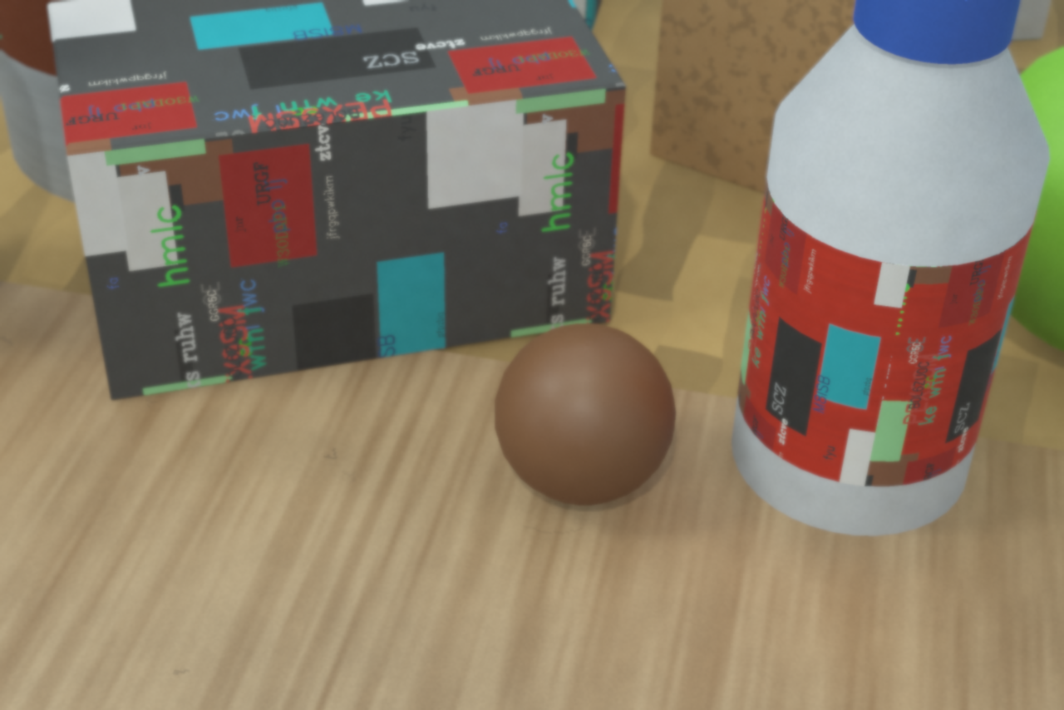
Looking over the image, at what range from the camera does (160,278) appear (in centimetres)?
37.9

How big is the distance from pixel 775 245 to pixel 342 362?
120 millimetres

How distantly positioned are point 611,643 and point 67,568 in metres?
0.12

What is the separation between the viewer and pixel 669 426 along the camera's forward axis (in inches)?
14.17

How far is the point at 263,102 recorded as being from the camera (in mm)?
370

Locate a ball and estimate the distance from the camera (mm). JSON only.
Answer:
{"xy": [584, 414], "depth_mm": 348}

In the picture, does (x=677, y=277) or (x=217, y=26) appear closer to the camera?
(x=217, y=26)

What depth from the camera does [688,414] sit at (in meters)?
0.40

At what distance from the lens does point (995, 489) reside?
38.2 cm

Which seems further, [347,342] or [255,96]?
[347,342]

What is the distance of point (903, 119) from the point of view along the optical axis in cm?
31.3

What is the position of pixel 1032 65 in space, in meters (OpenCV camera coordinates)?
(0.121, -0.070, 0.407)

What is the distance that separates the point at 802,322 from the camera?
0.34 metres

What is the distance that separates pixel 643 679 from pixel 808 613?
0.131 ft

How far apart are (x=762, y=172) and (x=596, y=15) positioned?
4.31 inches

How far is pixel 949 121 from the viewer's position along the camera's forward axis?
1.023 feet

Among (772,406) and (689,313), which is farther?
(689,313)

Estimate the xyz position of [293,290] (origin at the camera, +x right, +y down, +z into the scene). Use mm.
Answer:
(-56, -15, 391)
